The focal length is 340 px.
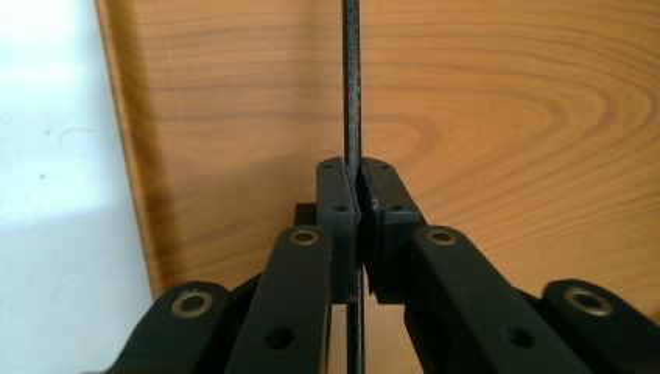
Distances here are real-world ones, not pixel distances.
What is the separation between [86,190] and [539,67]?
212 mm

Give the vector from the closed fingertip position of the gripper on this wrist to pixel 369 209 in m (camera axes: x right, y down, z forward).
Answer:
(0.000, 0.003, -0.029)

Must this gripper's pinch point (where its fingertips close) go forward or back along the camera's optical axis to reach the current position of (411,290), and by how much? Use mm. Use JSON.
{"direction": "back", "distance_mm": 33}

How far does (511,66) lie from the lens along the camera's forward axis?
0.171 meters

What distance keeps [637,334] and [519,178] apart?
121 mm

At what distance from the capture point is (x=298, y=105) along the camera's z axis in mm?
124

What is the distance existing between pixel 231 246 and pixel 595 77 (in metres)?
0.226

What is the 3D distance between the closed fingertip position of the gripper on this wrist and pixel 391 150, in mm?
34

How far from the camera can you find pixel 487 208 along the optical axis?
5.99 inches

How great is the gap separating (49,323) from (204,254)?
45 millimetres

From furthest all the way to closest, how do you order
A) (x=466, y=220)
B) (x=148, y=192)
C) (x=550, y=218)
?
1. (x=550, y=218)
2. (x=466, y=220)
3. (x=148, y=192)

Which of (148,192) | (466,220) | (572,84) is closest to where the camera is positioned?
(148,192)

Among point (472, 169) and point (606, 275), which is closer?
point (472, 169)

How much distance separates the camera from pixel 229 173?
11.1 centimetres

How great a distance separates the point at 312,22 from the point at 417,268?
4.08 inches

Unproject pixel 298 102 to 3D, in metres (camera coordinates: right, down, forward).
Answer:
(-0.012, -0.031, 0.124)

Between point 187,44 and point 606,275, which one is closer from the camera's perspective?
point 187,44

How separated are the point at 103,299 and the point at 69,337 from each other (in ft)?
0.040

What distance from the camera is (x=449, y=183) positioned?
0.145m

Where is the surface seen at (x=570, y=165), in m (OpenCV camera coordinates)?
(0.128, -0.011, 0.179)

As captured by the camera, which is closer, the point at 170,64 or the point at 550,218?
the point at 170,64

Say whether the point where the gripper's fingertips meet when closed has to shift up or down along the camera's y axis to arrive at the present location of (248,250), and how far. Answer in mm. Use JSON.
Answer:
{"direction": "down", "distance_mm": 19}

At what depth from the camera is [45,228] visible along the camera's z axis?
0.097 metres

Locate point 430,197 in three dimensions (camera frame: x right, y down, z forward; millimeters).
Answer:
(42, 4, 141)

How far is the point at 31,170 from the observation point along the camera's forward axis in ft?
0.319

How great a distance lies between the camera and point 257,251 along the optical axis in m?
0.111

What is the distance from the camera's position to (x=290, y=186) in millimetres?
118
